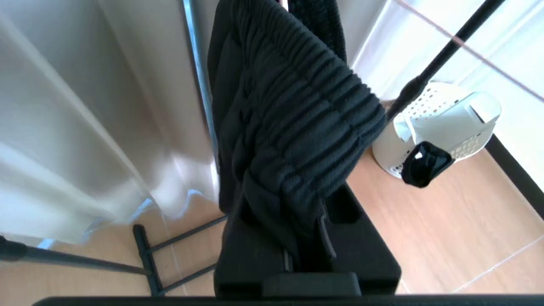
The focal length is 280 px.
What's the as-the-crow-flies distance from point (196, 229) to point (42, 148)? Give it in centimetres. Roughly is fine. 71
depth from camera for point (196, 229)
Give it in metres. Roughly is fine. 1.22
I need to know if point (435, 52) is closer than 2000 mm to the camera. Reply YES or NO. YES.
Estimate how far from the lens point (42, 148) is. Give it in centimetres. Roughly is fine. 63
